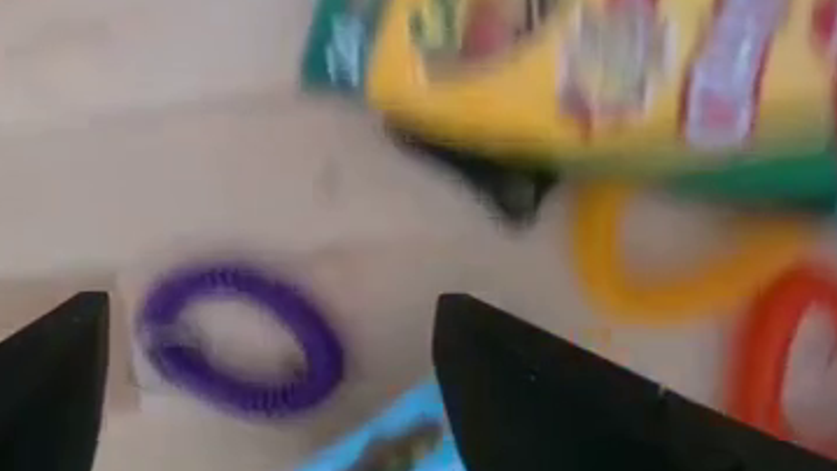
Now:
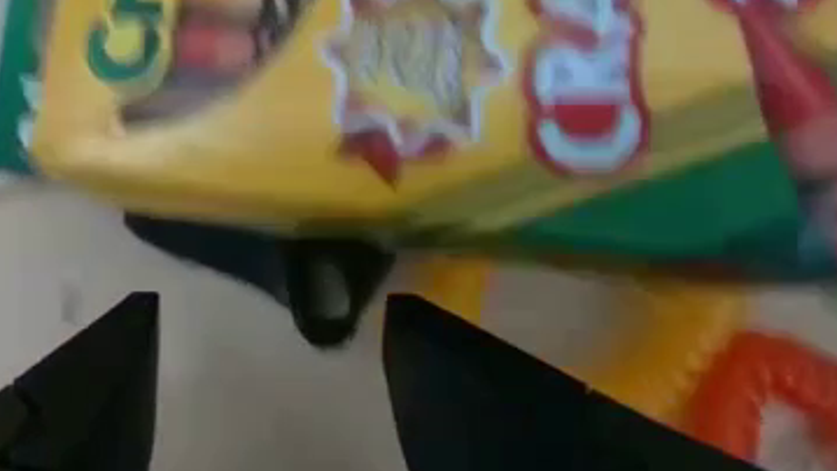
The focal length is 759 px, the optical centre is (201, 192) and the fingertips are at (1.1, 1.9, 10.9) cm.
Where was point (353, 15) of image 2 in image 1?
[581, 25]
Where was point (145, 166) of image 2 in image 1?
[438, 110]
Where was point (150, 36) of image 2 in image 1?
[449, 21]
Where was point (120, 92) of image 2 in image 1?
[427, 57]
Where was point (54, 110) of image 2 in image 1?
[385, 64]
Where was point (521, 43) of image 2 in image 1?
[686, 58]
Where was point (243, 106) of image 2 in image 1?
[504, 78]
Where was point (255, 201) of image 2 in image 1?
[501, 140]
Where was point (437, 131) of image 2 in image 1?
[621, 111]
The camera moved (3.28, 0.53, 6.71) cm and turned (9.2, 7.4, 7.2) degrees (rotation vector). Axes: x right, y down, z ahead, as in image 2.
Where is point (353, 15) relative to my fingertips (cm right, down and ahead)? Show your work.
Same point in image 1: (581, 25)
Lens distortion: small
Without the rotation = (581, 25) rotated by (-9.2, -7.4, -7.2) degrees = (443, 118)
Shift in y = 118 − 15 = 103 px
Pixels from centre = 118 − 192 = -74 px
Depth = (focal length × move down − pixels from centre × move ahead) / shift = (759 × 0.53 − (-74) × 6.71) / 103 = (402.27 − (-496.54)) / 103 = 898.81 / 103 = 8.7 cm
Right of the camera = (x − centre x) × depth / focal length = (353 − 201) × 8.7 / 759 = 1.7 cm
Down from the camera = (y − centre y) × depth / focal length = (15 − 192) × 8.7 / 759 = -2.0 cm
Offset = (right, down, depth) − fingertips = (1.7, -2.0, 8.7) − (1.1, 1.9, 10.9) = (0.6, -3.9, -2.2) cm
If I closed now, would that point be between the fingertips? no
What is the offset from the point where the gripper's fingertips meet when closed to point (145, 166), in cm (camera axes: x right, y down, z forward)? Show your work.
Same point in image 1: (438, 110)
Lens distortion: small
Without the rotation = (438, 110) rotated by (-9.2, -7.4, -7.2) degrees = (329, 211)
Shift in x = 329 − 145 = 184 px
Pixels from centre = 329 − 201 = 128 px
Depth = (focal length × move right − pixels from centre × move ahead) / shift = (759 × 3.28 − 128 × 6.71) / 184 = (2489.52 − 858.88) / 184 = 1630.64 / 184 = 8.9 cm
Right of the camera = (x − centre x) × depth / focal length = (145 − 201) × 8.9 / 759 = -0.7 cm
Down from the camera = (y − centre y) × depth / focal length = (166 − 192) × 8.9 / 759 = -0.3 cm
Offset = (right, down, depth) − fingertips = (-0.7, -0.3, 8.9) − (1.1, 1.9, 10.9) = (-1.8, -2.2, -2.0) cm
If I closed now, would that point be between the fingertips? no
